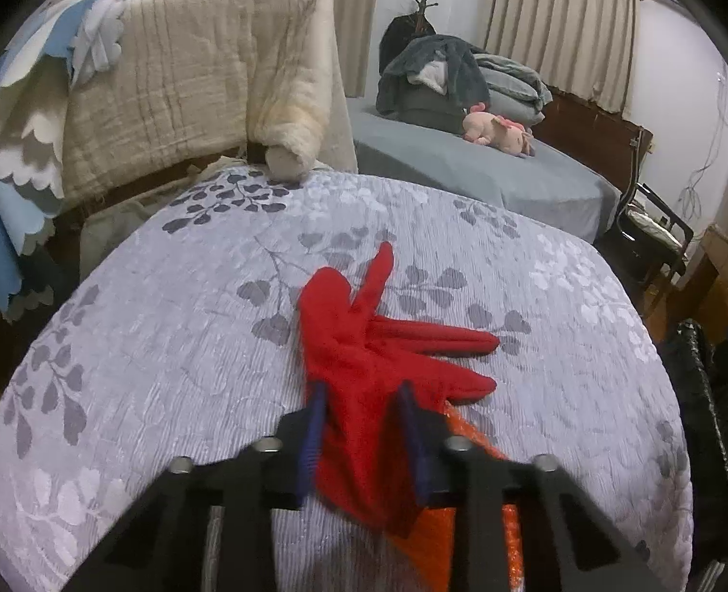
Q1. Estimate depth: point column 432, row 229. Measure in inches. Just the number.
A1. 11.2

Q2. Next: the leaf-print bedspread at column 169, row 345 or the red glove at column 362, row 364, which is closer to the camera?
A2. red glove

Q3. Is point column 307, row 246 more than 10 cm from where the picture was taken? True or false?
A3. True

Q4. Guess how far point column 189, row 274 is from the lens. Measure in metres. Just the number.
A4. 0.194

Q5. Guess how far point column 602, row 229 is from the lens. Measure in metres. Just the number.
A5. 1.354

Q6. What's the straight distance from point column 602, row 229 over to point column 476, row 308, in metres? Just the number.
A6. 1.862

